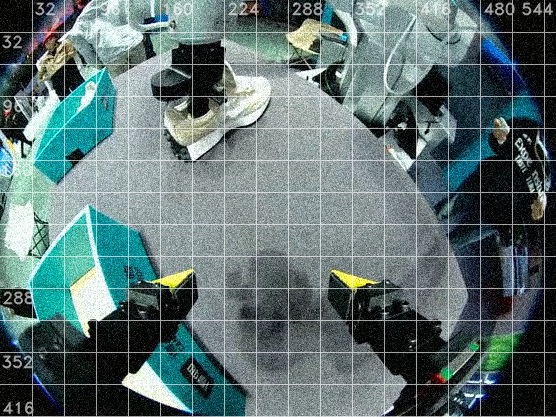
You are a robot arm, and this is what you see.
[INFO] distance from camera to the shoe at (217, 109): 29.1 cm
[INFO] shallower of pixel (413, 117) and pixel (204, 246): pixel (204, 246)
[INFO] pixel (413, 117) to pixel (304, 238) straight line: 89.0 cm
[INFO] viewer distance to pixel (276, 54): 190.4 cm
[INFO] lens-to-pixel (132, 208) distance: 29.5 cm
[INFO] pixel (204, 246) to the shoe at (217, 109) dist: 24.3 cm
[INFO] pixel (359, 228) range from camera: 32.3 cm
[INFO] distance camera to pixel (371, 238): 31.7 cm
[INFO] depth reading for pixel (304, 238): 30.8 cm
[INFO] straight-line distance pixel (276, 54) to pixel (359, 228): 270.0 cm
